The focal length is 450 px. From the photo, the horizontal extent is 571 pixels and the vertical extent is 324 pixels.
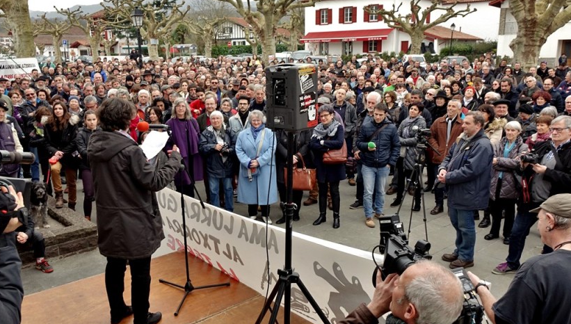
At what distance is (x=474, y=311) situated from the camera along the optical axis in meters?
1.89

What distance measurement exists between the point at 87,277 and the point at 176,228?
1141mm

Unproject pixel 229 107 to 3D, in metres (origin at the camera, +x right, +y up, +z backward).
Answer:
(-0.94, 0.92, -7.64)

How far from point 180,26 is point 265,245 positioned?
60741mm

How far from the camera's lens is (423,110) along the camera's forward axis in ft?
25.8

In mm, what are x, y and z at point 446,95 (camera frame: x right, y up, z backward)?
(2890, 1189, -8306)

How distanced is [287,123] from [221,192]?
452 cm

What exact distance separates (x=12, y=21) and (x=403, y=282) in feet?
55.2

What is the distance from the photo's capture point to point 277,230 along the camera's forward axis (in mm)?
3753

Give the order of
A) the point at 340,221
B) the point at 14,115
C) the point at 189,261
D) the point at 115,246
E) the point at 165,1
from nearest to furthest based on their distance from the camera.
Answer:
the point at 115,246
the point at 189,261
the point at 340,221
the point at 14,115
the point at 165,1

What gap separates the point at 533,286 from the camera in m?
2.27

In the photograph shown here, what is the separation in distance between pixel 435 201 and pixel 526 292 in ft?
18.3

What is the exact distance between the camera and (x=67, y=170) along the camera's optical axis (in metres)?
7.05

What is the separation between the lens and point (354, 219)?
7029mm

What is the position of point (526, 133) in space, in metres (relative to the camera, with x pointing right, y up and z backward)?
(3.50, 0.41, -6.76)

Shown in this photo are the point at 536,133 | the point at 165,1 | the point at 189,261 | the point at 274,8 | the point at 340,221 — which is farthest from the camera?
the point at 165,1

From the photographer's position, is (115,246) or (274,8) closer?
(115,246)

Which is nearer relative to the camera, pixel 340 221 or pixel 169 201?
pixel 169 201

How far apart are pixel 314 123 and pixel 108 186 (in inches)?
60.5

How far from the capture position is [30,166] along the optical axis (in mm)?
7819

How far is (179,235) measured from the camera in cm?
506

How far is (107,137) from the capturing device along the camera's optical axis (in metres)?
3.04
